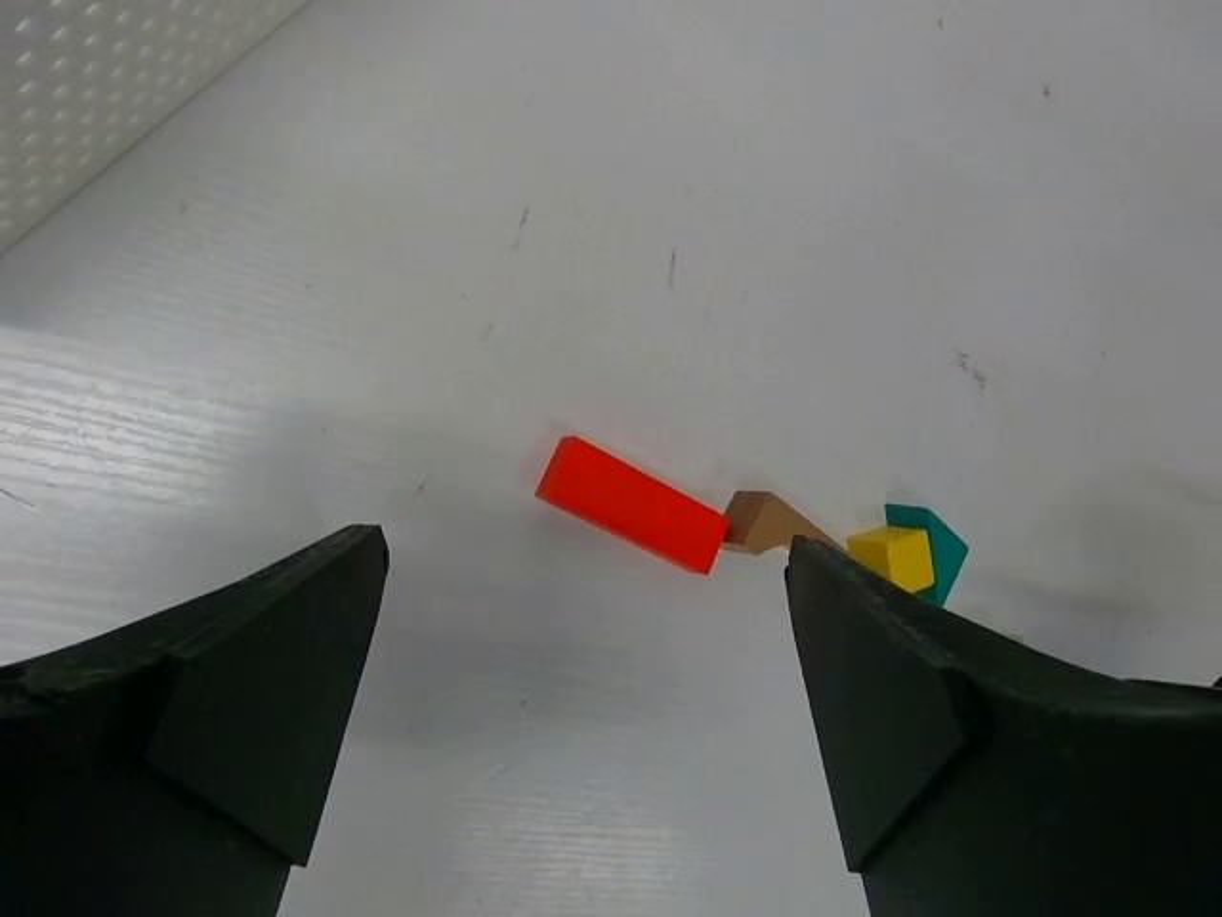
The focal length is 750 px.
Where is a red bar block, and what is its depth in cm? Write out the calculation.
Position in the image: (587, 482)
Opposite edges: (550, 463), (718, 547)
Size in pixels = sqrt((718 - 550)^2 + (547 - 463)^2) = 188 px
Actual size: about 7.5 cm
Depth = focal length * actual size / size in pixels = 750 * 7.5 / 188 = 29.9 cm
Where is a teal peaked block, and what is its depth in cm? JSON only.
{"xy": [948, 549], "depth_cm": 33.3}
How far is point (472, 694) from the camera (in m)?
0.27
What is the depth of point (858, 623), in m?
0.10
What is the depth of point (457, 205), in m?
0.27
